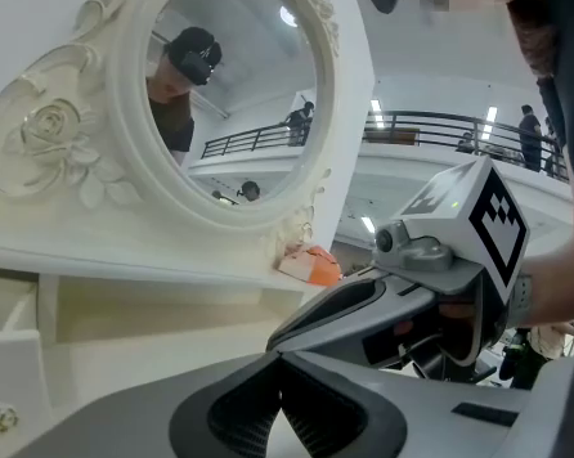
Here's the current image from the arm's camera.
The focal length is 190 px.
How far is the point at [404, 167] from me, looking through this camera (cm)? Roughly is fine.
245
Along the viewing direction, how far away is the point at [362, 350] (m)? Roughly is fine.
0.09
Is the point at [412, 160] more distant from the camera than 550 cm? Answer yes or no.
No.
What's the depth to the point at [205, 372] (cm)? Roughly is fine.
7
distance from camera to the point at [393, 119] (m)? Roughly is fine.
2.84
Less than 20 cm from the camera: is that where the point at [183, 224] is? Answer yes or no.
No.
